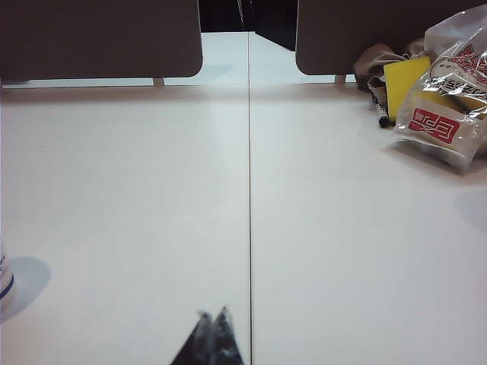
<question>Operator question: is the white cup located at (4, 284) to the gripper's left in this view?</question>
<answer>yes</answer>
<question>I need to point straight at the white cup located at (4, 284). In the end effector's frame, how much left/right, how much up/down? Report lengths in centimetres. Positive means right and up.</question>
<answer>[-18.7, -13.2]</answer>
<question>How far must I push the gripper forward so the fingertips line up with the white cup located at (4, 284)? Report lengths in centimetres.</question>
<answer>12.6</answer>
